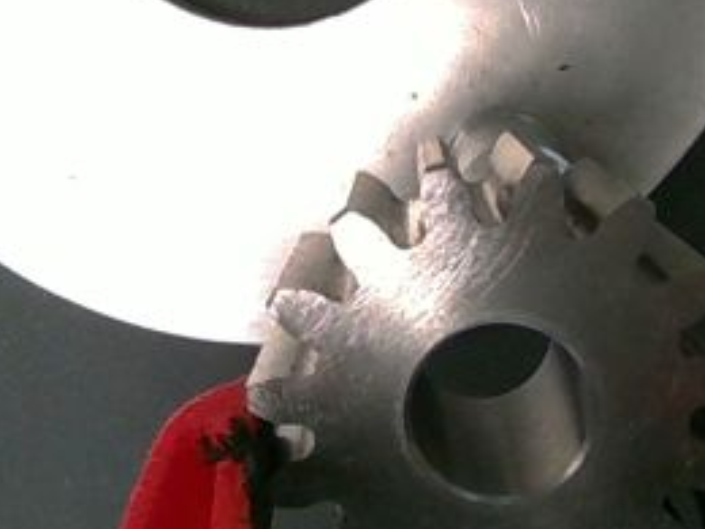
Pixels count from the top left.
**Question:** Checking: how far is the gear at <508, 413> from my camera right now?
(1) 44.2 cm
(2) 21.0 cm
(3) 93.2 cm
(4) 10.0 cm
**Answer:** (4) 10.0 cm

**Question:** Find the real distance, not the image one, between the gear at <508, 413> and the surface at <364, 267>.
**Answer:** 2.6 cm.

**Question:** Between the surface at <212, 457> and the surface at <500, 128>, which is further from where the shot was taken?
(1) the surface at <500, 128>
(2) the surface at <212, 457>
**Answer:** (1) the surface at <500, 128>

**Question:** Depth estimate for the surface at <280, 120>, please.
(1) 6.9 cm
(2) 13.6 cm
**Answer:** (2) 13.6 cm

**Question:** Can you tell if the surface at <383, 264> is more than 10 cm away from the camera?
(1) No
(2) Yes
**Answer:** (1) No

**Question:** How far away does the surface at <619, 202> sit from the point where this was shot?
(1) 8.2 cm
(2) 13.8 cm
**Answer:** (1) 8.2 cm

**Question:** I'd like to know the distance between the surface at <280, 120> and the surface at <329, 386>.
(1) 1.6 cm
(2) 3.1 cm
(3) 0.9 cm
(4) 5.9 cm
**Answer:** (4) 5.9 cm

